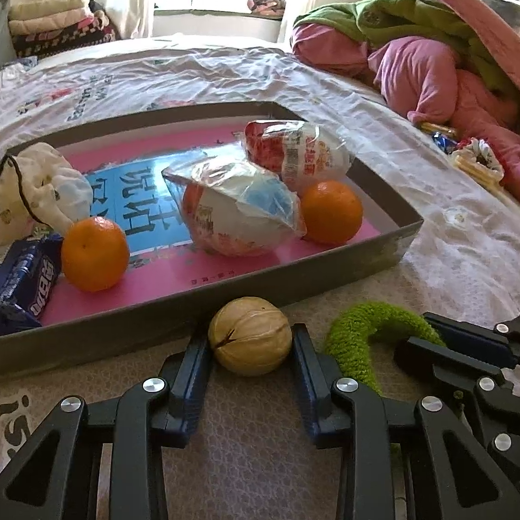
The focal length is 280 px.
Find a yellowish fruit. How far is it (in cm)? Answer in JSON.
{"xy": [249, 335], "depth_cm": 10.0}
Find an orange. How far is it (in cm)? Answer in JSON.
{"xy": [96, 255], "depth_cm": 11.9}
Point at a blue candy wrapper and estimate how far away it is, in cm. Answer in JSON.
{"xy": [14, 265], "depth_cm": 10.7}
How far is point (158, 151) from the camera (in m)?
0.239
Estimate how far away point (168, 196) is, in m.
0.193
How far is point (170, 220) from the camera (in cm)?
17.6
